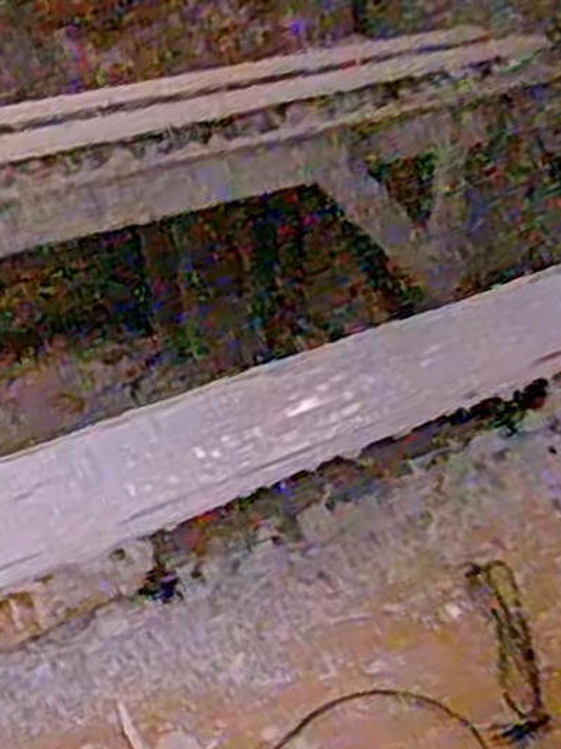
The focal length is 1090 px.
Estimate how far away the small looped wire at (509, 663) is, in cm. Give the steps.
Opposite edges: (492, 559), (521, 742)
Actual size: about 11.2 cm
Apparent size = sqrt((521 - 492)^2 + (742 - 559)^2) = 185 px
Depth = focal length * actual size / apparent size = 1090 * 11.2 / 185 = 66.0 cm
